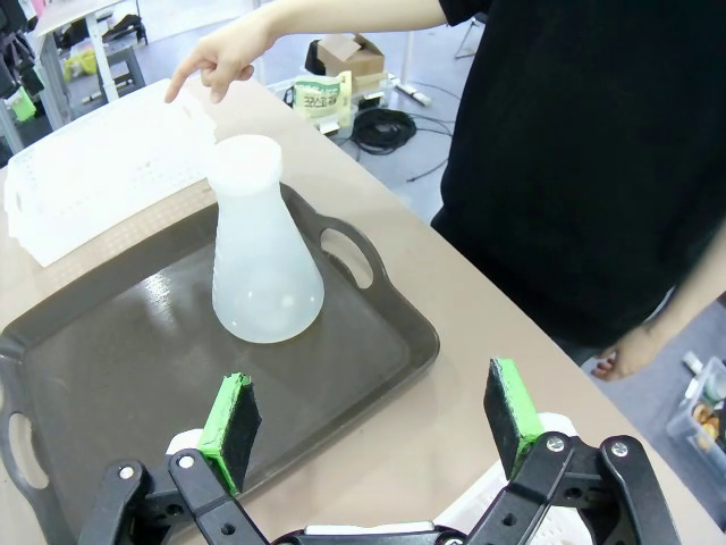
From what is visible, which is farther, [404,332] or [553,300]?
[553,300]

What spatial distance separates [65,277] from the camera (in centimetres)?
39.7

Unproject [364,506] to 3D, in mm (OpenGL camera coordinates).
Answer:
(0, -173, -287)

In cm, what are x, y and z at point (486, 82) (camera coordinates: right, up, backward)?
(13.8, 22.8, -41.7)

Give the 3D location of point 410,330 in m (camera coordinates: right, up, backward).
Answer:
(0.041, -0.043, -0.367)

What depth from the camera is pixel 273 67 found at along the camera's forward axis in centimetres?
247.4

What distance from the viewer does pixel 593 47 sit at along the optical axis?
0.290 metres

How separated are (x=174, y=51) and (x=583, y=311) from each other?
3504mm

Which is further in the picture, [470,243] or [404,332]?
[470,243]

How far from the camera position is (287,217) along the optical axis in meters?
0.300

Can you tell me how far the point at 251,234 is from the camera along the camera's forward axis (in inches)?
10.94

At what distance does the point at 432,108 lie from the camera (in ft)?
7.204

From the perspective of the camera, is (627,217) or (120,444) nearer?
(120,444)

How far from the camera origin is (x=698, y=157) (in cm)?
26.9

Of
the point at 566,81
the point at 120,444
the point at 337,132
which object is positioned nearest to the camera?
the point at 120,444

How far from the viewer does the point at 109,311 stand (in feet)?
1.220

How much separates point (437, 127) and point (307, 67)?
2.618 ft

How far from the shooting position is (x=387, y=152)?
6.274 feet

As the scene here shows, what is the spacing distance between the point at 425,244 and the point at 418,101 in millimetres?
2047

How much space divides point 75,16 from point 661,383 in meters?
2.737

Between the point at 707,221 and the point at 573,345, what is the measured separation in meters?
0.269

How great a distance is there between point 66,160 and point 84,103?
2.499 metres

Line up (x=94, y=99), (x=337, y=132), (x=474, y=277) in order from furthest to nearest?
(x=94, y=99) → (x=337, y=132) → (x=474, y=277)
